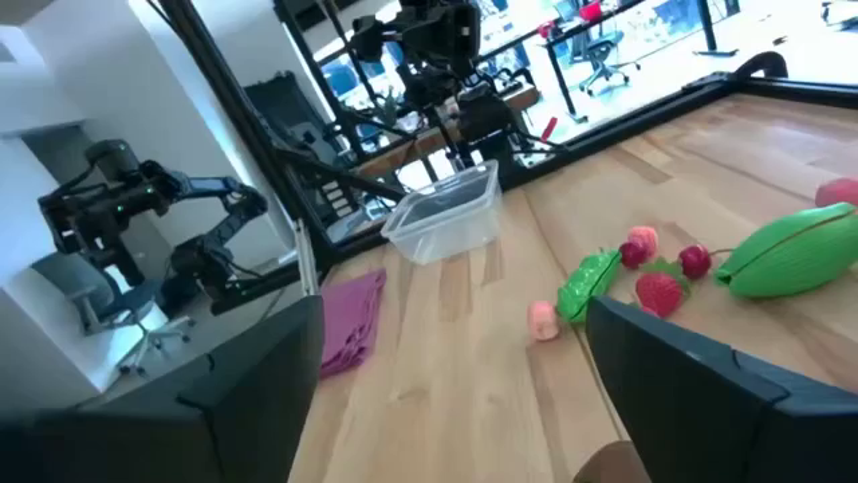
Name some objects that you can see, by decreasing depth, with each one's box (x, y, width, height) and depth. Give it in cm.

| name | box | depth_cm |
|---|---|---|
| office chair | [579, 31, 51, 66] | 383.3 |
| clear plastic container | [381, 161, 120, 103] | 56.2 |
| purple cloth | [320, 270, 66, 108] | 56.1 |
| pink toy fruit | [627, 227, 31, 33] | 40.2 |
| red round fruit | [619, 241, 29, 29] | 39.1 |
| green bumpy vegetable | [556, 250, 65, 75] | 37.5 |
| pink toy fruit | [528, 301, 32, 40] | 36.3 |
| red round fruit | [678, 244, 34, 36] | 34.1 |
| pink toy fruit | [815, 178, 43, 30] | 33.1 |
| red strawberry | [635, 258, 55, 60] | 32.3 |
| green bumpy vegetable | [716, 203, 142, 95] | 27.4 |

